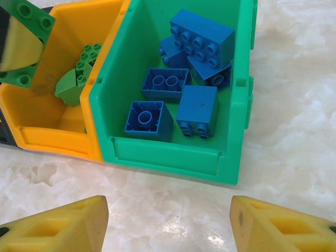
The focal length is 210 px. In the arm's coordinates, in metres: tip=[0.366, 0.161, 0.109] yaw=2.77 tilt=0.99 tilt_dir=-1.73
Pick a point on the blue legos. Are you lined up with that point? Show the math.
Blue legos: at (202, 39)
Where the gripper would land if it went straight down: (204, 223)
Offset right in the image ≈ 0.022 m
Offset up in the image ≈ 0.144 m
Image right, in the arm's axes = (cos(yaw), sin(yaw)) = (cos(2.77), sin(2.77)) = (-0.932, 0.363)
Image up, in the arm's axes = (-sin(yaw), cos(yaw)) = (-0.363, -0.932)
Move = offset right · image right + offset up · image up = 0.022 · (-0.932, 0.363) + 0.144 · (-0.363, -0.932) = (-0.073, -0.126) m
Goal = tip + move = (0.366, 0.161) + (-0.073, -0.126) = (0.293, 0.035) m
Length of the move = √((-0.073)² + (-0.126)²) = 0.146 m
Lined up (within 0.02 m)? 0.146 ≥ 0.02, so no
